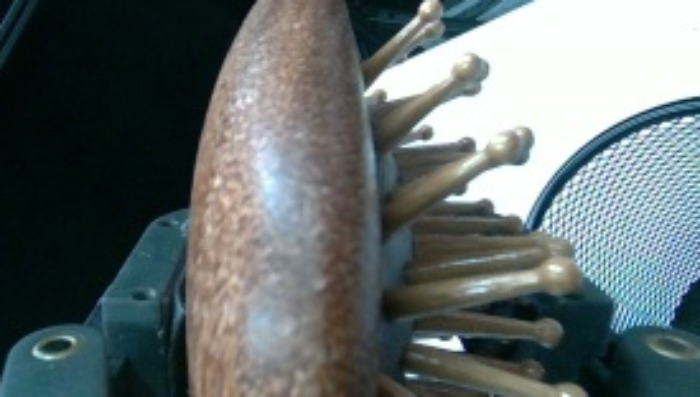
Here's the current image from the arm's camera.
dist pixel (128, 360) to the wooden bristles at pixel (474, 286), in cm? No need to be exact. Digits only. -> 5
How far does the camera sit from the wooden bristles at pixel (474, 286), in cm? No need to be exact. Digits only. -> 8
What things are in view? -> Hairbrush, dark gripper parts, dark mesh object, white surface
From the camera, how far is pixel (266, 344), in cm? No need to be exact. Digits only. -> 6
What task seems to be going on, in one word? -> Grasping
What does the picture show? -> A close-up side view of a brown hairbrush with ball-tipped bristles, with dark gripper parts around it and a dark mesh object on the right.
